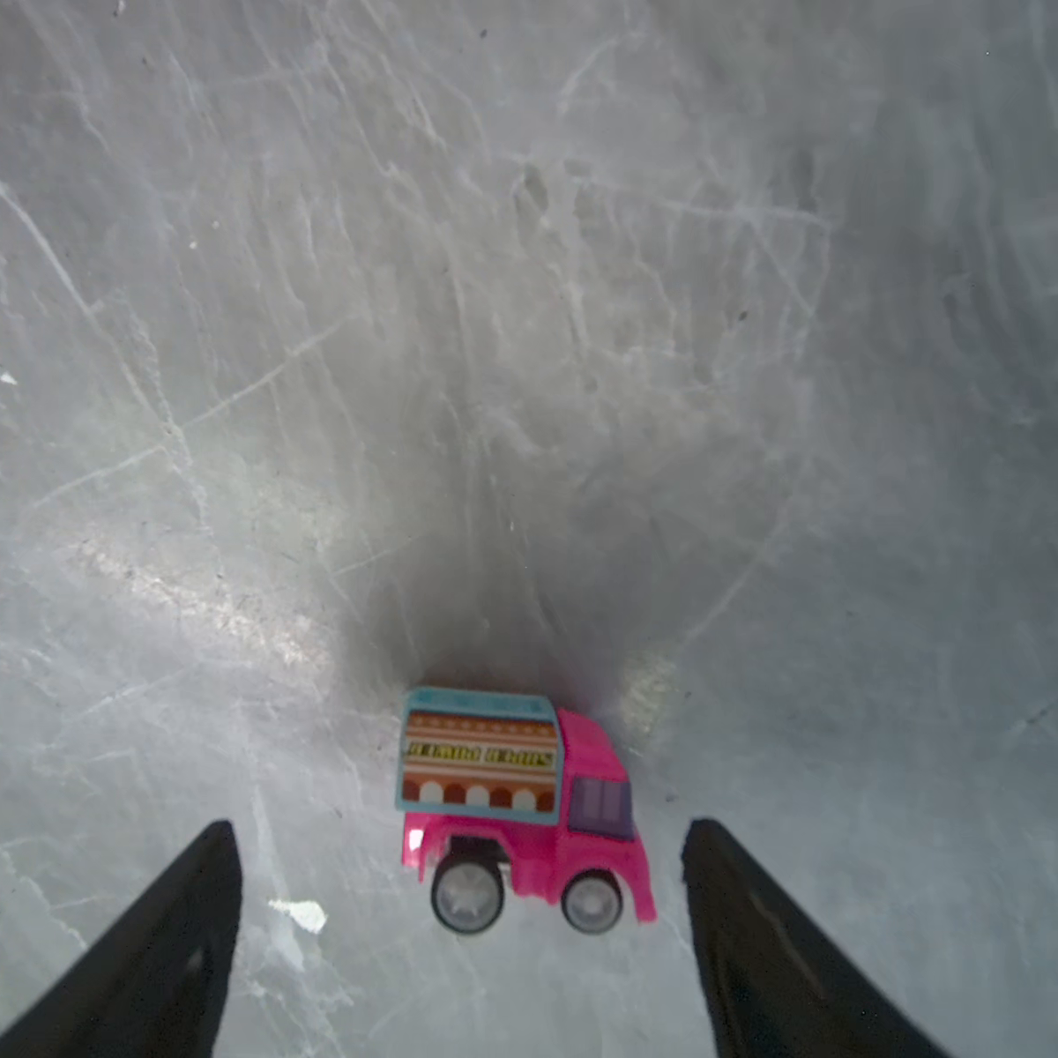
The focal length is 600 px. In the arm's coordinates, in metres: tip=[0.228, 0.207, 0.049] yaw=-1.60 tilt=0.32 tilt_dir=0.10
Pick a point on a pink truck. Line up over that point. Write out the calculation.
Pink truck: at (514, 780)
Where the gripper would land: (457, 803)
Gap right in the image ≈ 0.010 m
Gap up in the image ≈ 0.004 m
Image right, in the arm's axes = (cos(yaw), sin(yaw)) = (cos(-1.60), sin(-1.60)) = (-0.029, -1.000)
Image up, in the arm's axes = (-sin(yaw), cos(yaw)) = (1.000, -0.029)
Move = gap right · image right + gap up · image up = 0.010 · (-0.029, -1.000) + 0.004 · (1.000, -0.029) = (0.004, -0.010) m
New position = tip + move = (0.228, 0.207) + (0.004, -0.010) = (0.232, 0.197) m
Distance to move = √(0.004² + (-0.010)²) = 0.011 m
Lined up already (within 0.02 m)? 0.011 < 0.02, so yes
